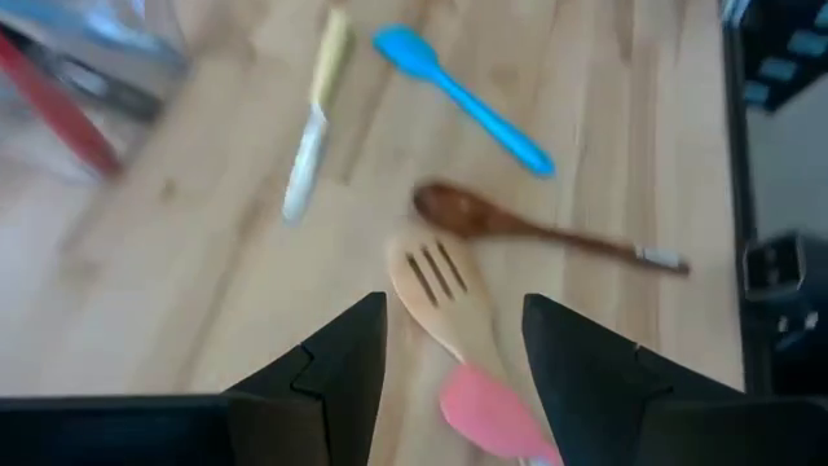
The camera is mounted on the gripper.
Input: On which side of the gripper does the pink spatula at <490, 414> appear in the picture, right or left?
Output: Right.
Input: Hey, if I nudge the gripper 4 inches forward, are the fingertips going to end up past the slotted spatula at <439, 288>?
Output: No.
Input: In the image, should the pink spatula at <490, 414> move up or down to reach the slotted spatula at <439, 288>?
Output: Up.
